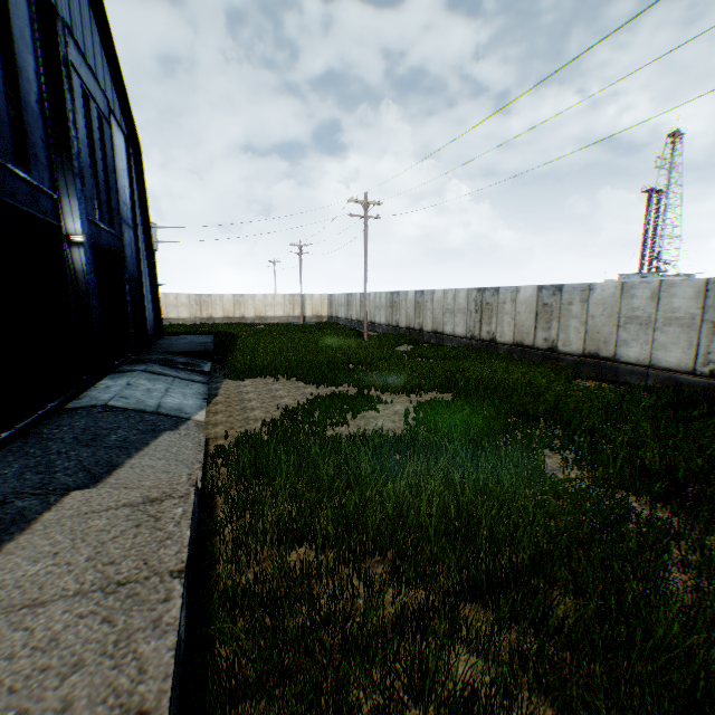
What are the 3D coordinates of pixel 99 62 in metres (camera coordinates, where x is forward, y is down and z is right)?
(14.40, -11.90, -10.37)

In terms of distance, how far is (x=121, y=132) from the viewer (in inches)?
675

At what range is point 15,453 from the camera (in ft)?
19.4

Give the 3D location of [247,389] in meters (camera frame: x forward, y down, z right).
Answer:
(12.77, 1.14, -3.93)

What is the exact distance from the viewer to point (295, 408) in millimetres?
10172

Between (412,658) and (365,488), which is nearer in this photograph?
(412,658)

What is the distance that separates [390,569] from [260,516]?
209 centimetres

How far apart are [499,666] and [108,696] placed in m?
2.84

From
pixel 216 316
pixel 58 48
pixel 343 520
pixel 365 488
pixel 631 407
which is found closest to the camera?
pixel 343 520

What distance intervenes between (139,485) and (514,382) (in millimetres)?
11119

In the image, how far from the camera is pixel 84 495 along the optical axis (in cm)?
463

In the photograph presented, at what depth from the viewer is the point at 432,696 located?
2910 mm

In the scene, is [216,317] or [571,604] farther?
[216,317]

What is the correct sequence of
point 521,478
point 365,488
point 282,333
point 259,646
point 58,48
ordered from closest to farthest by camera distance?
point 259,646, point 365,488, point 521,478, point 58,48, point 282,333

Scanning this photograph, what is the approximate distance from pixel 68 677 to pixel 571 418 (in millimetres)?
9716

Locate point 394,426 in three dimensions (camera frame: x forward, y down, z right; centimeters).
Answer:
(907, 174, 95)

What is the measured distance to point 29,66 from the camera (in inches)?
323

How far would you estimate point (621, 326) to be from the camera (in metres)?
13.0

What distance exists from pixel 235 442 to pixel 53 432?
10.9 feet

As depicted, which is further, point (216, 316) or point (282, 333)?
point (216, 316)

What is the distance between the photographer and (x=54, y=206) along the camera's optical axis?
355 inches

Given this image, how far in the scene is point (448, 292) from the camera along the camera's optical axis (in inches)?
888

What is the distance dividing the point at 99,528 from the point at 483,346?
741 inches
